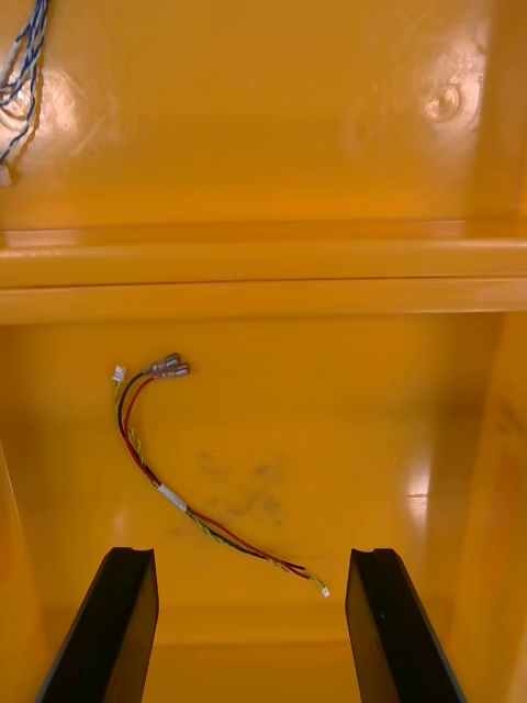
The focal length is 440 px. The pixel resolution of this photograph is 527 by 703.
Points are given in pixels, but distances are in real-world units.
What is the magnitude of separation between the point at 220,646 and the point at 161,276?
0.295 metres

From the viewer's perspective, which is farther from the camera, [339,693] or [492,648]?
[339,693]

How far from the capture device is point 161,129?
0.210 metres

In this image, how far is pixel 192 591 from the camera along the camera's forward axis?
1.004 feet

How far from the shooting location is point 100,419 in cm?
26.1

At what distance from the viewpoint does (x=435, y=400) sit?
261 millimetres

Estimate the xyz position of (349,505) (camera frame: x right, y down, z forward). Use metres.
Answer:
(0.063, 0.102, 0.285)

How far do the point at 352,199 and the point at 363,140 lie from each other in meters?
0.028

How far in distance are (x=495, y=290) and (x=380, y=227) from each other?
0.062m

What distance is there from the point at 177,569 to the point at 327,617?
118 mm

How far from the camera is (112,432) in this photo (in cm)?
26.4

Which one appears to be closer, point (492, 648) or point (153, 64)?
point (153, 64)

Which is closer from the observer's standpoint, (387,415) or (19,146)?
(19,146)

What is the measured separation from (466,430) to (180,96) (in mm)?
247

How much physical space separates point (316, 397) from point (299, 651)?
20.8cm

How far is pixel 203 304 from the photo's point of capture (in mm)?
175

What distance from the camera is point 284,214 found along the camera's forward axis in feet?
0.739

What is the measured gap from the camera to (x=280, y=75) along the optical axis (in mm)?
204

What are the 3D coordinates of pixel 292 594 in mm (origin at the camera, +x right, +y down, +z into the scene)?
(28, 175, 309)

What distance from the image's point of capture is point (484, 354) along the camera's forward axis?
252mm

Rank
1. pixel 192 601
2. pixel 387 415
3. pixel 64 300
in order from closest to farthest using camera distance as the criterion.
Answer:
pixel 64 300, pixel 387 415, pixel 192 601

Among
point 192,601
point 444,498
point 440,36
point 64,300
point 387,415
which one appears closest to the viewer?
point 64,300

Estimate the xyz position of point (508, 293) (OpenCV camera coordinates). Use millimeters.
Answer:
(104, -23, 176)
